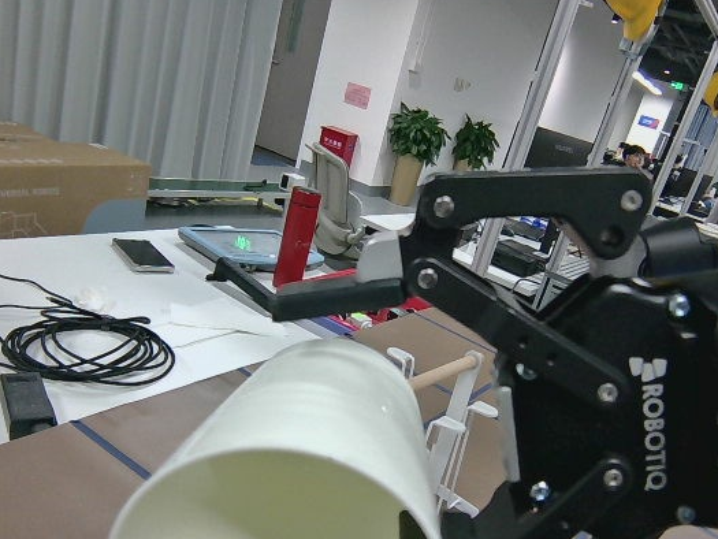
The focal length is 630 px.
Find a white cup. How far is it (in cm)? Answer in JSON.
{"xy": [272, 510], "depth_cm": 17.8}
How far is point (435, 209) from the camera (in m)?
0.168
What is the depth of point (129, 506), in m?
0.154
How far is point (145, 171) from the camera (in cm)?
312.1
